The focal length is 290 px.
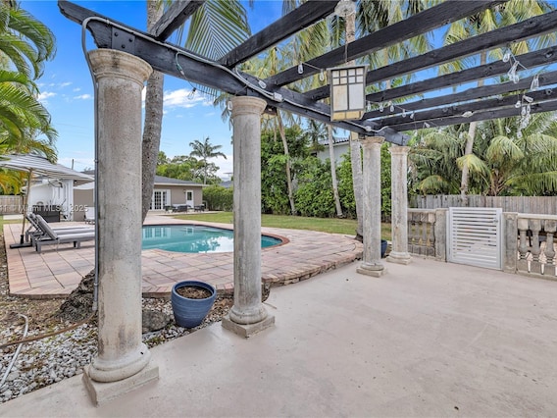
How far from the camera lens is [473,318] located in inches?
138

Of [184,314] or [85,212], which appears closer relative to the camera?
[184,314]

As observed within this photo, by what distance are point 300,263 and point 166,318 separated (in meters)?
2.94

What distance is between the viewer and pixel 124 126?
2149 mm

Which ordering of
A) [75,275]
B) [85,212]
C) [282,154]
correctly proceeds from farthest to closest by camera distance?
[282,154]
[85,212]
[75,275]

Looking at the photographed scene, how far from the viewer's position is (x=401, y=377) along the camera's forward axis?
2359 mm

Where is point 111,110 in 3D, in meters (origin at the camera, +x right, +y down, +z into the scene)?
(-1.24, -0.73, 2.11)

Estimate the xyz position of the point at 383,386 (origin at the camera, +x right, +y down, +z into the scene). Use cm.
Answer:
(83, 139, 225)

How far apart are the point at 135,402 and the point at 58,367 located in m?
1.01

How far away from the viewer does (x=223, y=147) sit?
38.2 m

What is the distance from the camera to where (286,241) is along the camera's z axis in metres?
8.25

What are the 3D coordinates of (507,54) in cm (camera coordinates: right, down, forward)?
(222, -150, 279)

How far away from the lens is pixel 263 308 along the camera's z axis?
10.7 feet

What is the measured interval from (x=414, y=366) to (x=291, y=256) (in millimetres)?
3871

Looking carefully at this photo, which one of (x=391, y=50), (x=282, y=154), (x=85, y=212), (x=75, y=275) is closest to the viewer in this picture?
(x=75, y=275)

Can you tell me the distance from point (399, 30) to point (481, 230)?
194 inches

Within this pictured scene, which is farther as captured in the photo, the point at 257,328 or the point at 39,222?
the point at 39,222

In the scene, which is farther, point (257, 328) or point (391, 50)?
point (391, 50)

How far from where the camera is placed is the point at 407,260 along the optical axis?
615 centimetres

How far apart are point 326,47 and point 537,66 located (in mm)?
6762

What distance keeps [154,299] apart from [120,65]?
293cm

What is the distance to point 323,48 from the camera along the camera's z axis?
8.35 meters

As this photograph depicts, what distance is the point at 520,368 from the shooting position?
2.48 metres
